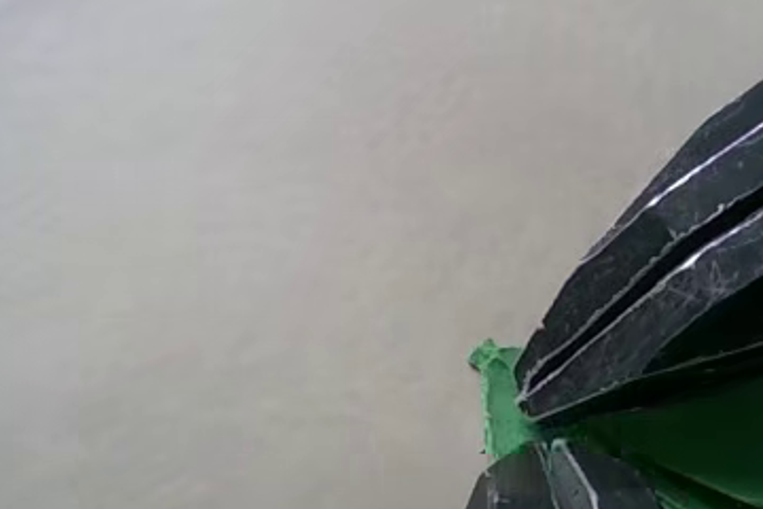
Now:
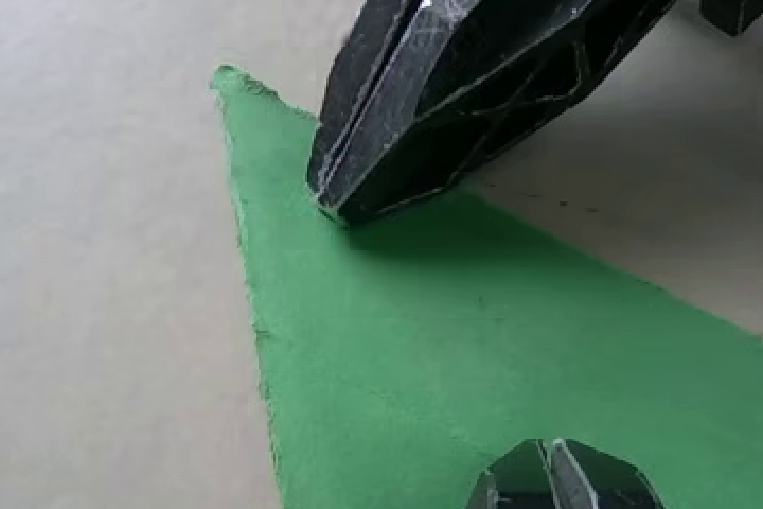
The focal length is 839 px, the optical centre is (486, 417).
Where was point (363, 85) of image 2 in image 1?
moved
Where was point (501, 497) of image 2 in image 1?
on the gripper
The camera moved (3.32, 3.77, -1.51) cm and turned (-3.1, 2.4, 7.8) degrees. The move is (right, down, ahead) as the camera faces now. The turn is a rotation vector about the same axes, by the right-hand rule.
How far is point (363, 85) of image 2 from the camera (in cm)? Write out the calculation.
In image 1: it moved, so can't triangulate
Depth ≈ 10.6 cm
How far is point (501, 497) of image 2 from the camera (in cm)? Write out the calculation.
In image 1: it moves with the camera, so can't triangulate
Depth ≈ 7.7 cm
